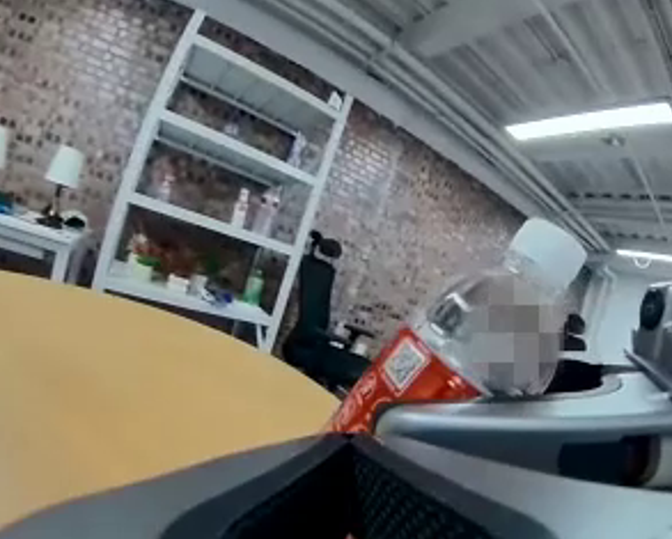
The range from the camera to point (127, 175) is 1.4 meters.
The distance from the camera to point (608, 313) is 4.7 meters.
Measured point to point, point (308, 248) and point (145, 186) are 1.2 meters apart.
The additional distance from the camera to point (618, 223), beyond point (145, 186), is 1.8 meters.
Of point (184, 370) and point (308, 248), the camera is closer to point (184, 370).
